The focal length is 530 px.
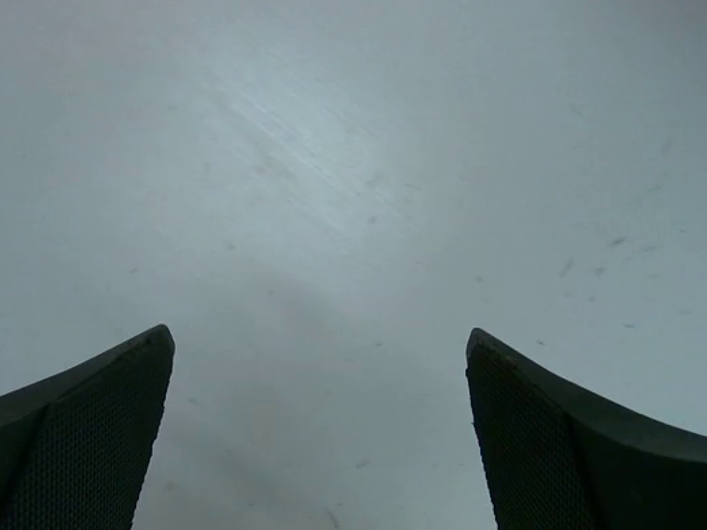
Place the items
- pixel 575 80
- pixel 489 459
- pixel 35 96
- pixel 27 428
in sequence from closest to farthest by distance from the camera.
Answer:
pixel 27 428 → pixel 489 459 → pixel 35 96 → pixel 575 80

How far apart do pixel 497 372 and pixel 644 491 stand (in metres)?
0.058

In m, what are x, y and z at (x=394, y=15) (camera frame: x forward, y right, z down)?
(0.352, 0.027, -0.164)

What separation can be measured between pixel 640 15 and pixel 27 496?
1.493ft

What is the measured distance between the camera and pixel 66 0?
1.028 feet

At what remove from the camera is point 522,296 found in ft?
1.188

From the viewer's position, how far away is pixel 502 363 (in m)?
0.116

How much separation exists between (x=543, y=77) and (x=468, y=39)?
0.192 ft

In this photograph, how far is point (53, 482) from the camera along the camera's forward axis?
8.6cm

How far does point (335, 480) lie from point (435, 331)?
4.56 inches

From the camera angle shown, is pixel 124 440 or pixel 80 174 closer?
pixel 124 440

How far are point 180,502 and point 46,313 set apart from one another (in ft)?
0.455

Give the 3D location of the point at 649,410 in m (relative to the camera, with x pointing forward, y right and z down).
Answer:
(0.378, 0.213, 0.105)

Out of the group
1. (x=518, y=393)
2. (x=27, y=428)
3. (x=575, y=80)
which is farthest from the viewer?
(x=575, y=80)

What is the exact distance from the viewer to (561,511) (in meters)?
0.084

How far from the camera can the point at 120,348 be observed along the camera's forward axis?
0.124m

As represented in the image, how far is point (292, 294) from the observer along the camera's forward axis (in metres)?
0.332

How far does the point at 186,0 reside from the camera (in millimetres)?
327

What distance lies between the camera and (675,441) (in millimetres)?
74

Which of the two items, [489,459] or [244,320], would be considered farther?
[244,320]

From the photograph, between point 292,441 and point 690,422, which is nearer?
point 292,441

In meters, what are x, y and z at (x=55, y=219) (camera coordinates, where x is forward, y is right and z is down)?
(0.307, -0.176, -0.027)

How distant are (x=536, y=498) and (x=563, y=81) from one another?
1.131ft
